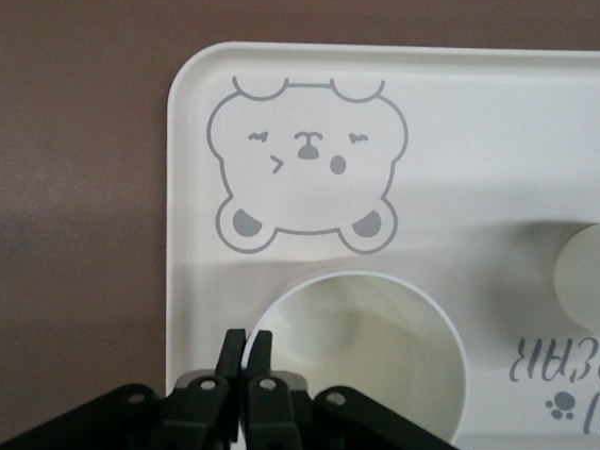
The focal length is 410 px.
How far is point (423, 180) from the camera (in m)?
0.21
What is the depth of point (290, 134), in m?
0.21
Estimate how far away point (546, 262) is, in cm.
21.8
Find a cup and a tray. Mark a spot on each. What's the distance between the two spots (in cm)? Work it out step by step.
Cup: pixel (361, 330), depth ≈ 21.0 cm
Tray: pixel (460, 161), depth ≈ 21.5 cm
Offset across the image ≈ 10.2 cm
Depth offset = 21.5 − 21.0 = 0.5 cm
Distance = √(offset across the image² + depth offset²) = √(10.2² + 0.5²) = 10.2 cm
